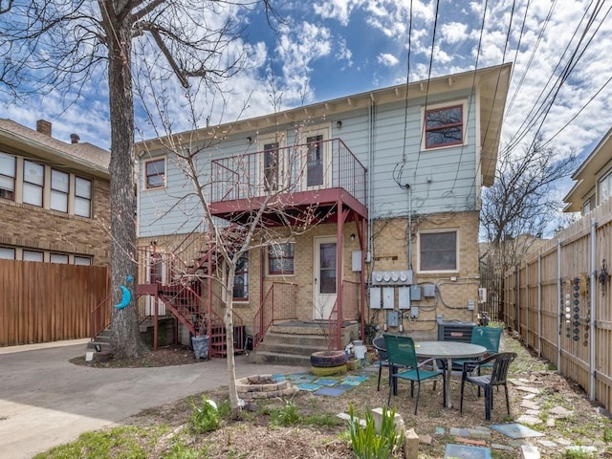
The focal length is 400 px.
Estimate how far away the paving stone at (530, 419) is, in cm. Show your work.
Edges: (516, 419), (542, 422)
Physical span ≈ 31.9 cm
Apparent span = √((542 - 516)² + (422 - 419)²) = 26 px
Distance from the camera = focal length · physical span / apparent span = 400 · 31.9 / 26 = 490.8 cm
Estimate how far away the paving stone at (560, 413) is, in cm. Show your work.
Edges: (548, 411), (573, 411)
Physical span ≈ 31.2 cm
Apparent span = 573 - 548 = 25 px
Distance from the camera = focal length · physical span / apparent span = 400 · 31.2 / 25 = 499.2 cm
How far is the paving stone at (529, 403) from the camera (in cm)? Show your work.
Edges: (520, 406), (539, 406)
Physical span ≈ 26.4 cm
Apparent span = 539 - 520 = 19 px
Distance from the camera = focal length · physical span / apparent span = 400 · 26.4 / 19 = 555.8 cm
